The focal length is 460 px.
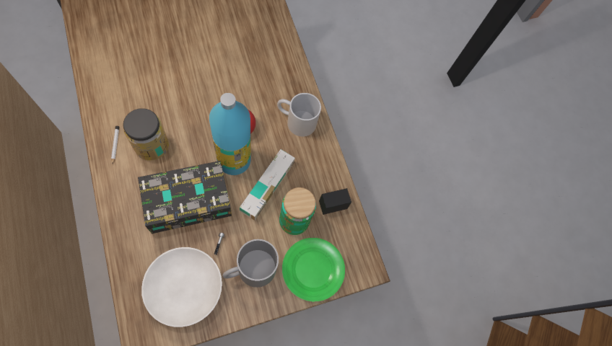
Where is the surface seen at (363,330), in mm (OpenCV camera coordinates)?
(228, 627, 1835)

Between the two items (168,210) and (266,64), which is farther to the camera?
(266,64)

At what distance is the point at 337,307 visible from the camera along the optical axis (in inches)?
73.09

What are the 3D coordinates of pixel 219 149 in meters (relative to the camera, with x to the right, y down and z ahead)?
(-0.201, -0.054, 1.067)

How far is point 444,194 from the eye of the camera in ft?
6.85

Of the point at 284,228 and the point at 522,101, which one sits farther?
the point at 522,101

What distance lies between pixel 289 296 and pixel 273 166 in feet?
1.07

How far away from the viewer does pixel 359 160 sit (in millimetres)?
2104

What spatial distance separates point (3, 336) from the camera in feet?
3.58

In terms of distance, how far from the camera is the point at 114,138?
1.19 m

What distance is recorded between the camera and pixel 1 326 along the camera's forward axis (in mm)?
1090

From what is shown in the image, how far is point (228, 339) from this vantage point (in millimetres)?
1769

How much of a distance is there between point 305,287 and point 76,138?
1401 millimetres

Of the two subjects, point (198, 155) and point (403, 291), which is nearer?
point (198, 155)

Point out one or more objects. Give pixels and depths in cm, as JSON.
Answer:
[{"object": "jar", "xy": [296, 210], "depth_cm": 101.9}, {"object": "mug", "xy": [303, 110], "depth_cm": 128.1}, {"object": "box", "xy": [267, 184], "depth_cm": 115.9}]

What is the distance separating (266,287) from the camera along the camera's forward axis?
1102 millimetres

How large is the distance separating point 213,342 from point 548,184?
5.420 feet

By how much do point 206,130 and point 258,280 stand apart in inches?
17.66
